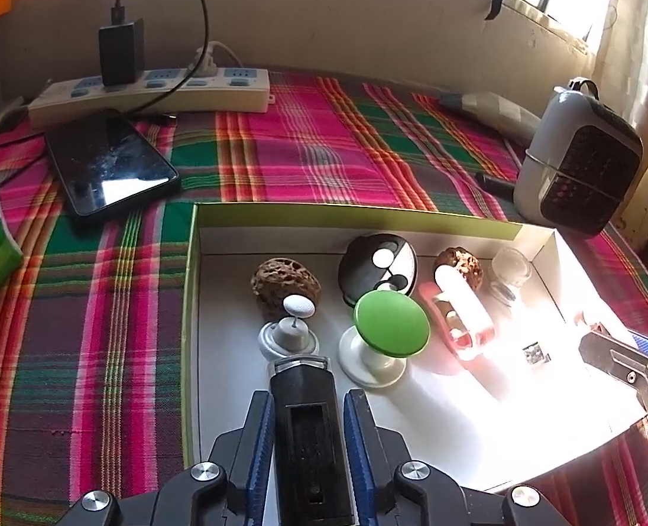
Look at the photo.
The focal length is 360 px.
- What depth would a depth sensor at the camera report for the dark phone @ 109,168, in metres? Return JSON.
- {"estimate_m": 0.219}
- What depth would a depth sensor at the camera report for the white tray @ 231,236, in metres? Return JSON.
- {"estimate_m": 0.183}
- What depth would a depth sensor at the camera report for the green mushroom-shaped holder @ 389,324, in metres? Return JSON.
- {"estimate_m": 0.144}
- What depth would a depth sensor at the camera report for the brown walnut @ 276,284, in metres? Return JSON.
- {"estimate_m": 0.153}
